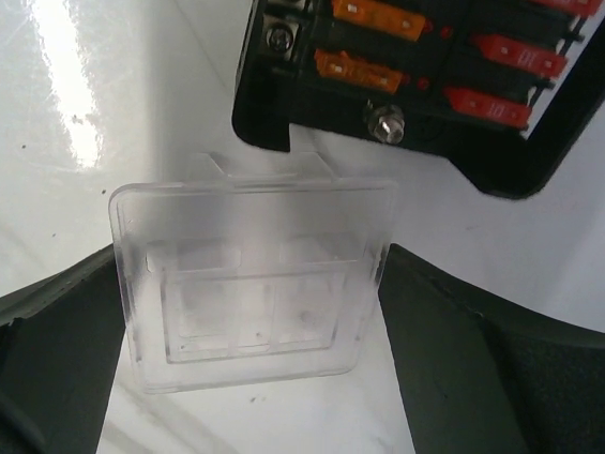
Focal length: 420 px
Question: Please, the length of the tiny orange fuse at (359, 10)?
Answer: 2.0 centimetres

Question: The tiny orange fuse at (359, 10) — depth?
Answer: 8.6 centimetres

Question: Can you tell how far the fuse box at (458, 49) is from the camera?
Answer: 9.4 centimetres

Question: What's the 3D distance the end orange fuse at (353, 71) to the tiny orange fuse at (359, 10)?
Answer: 1.2 centimetres

